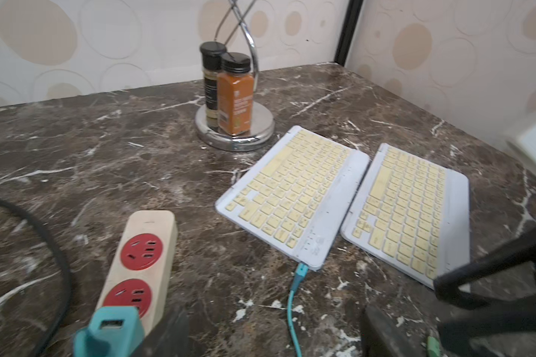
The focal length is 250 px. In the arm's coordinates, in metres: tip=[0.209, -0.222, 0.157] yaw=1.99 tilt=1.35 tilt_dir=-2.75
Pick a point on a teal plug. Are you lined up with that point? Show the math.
Teal plug: at (105, 344)
Going straight down, the gripper lands: below the image
Offset right in the image ≈ -0.086 m
Offset up in the image ≈ 0.012 m
Image right, in the arm's axes = (cos(yaw), sin(yaw)) = (cos(1.99), sin(1.99)) = (-0.407, 0.913)
Image up, in the arm's axes = (-sin(yaw), cos(yaw)) = (-0.913, -0.407)
Move = offset right × image right + offset up × image up = -0.086 × (-0.407, 0.913) + 0.012 × (-0.913, -0.407) = (0.024, -0.083) m
Goal = tip + move = (0.209, -0.222) + (0.024, -0.083) = (0.233, -0.305) m
Distance to move = √(0.024² + (-0.083)²) = 0.086 m
Lined up (within 0.02 m)? 0.086 ≥ 0.02, so no
